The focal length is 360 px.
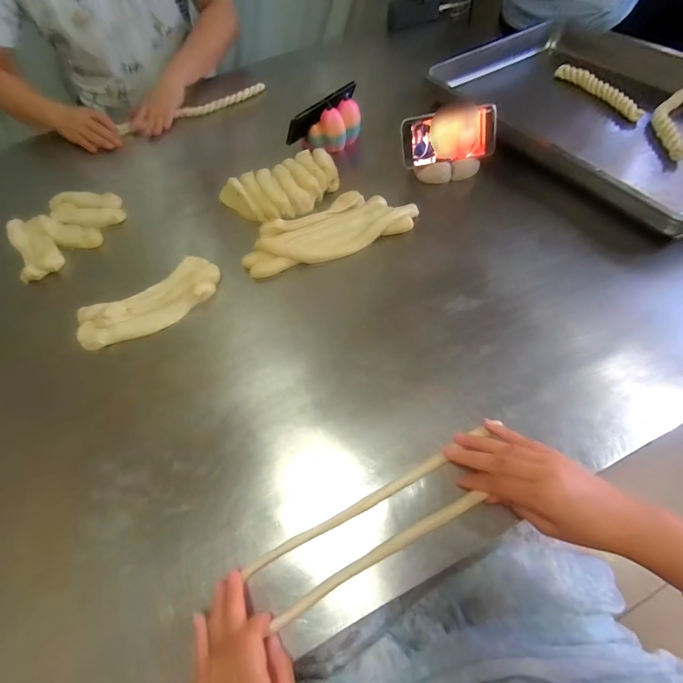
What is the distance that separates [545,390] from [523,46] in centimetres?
83.7

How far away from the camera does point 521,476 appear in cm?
33.2

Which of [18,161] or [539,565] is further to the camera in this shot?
[18,161]

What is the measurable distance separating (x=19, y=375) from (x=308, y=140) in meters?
0.903

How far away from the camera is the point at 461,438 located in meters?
0.383

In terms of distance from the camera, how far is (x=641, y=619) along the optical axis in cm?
91.6

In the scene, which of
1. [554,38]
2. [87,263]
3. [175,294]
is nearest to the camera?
[175,294]

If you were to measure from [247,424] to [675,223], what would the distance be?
0.610m

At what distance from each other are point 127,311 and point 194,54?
734 millimetres

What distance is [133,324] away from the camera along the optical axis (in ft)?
1.663

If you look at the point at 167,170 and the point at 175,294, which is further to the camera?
the point at 167,170

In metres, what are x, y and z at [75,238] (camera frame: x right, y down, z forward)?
(-0.460, -0.177, 0.626)

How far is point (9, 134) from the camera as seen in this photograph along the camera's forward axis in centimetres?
116.0

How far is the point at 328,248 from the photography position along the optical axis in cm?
55.3

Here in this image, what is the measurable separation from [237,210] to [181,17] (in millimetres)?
689

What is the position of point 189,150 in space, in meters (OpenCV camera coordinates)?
(-0.367, -0.459, 0.877)

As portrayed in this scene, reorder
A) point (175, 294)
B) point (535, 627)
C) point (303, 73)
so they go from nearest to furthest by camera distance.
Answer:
point (535, 627)
point (175, 294)
point (303, 73)

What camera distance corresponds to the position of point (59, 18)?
83.2cm

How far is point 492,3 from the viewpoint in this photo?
1409mm

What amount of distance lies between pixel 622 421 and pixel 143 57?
1272 millimetres

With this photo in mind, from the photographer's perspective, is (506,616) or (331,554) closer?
(331,554)

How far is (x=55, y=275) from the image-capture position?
60.8 centimetres

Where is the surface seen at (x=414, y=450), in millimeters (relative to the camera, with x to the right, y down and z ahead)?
(79, 118, 393)
